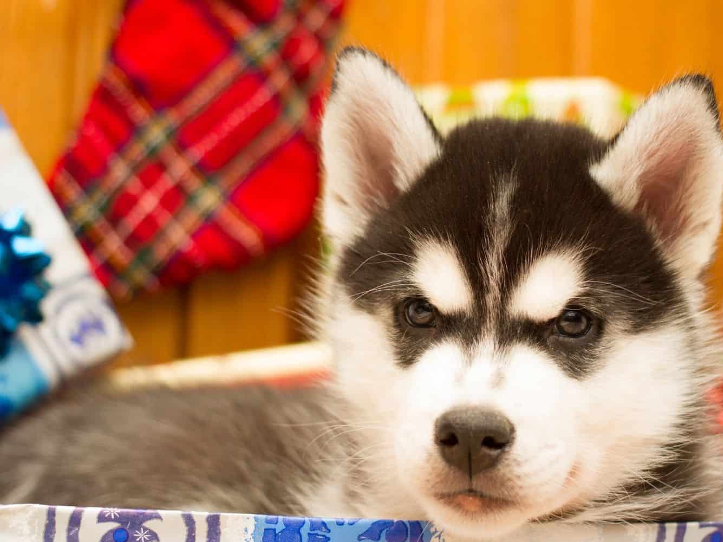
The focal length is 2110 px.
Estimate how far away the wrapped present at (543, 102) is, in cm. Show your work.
Endpoints: (415, 92), (642, 100)
True size: about 10.5 cm
Apparent size = sqrt((642 - 415)^2 + (100 - 92)^2) = 227 px
Depth = focal length * true size / apparent size = 2110 * 10.5 / 227 = 97.6 cm
